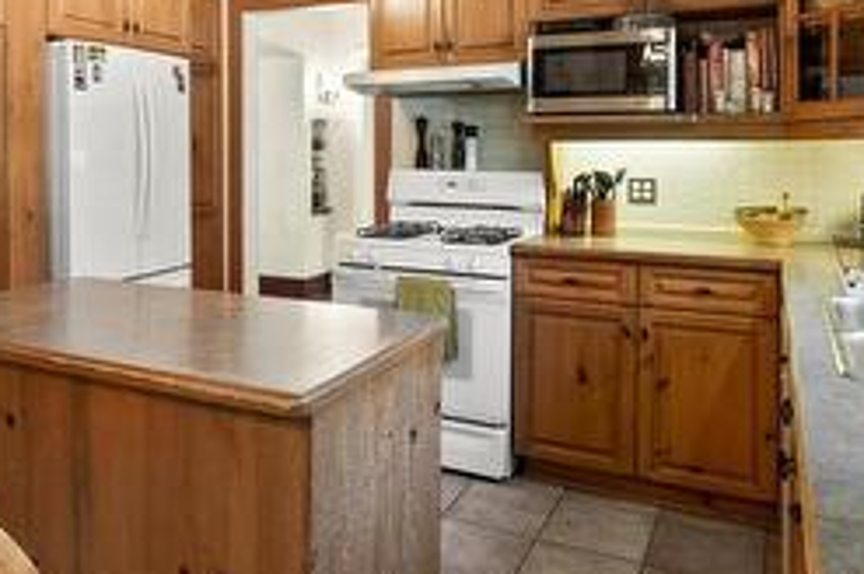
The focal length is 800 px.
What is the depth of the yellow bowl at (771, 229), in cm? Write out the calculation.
Edges: (735, 214), (808, 216)
Real size: about 28.5 cm
Size in pixels = sqrt((808 - 735)^2 + (216 - 214)^2) = 73 px
Depth = focal length * real size / size in pixels = 800 * 28.5 / 73 = 312.3 cm
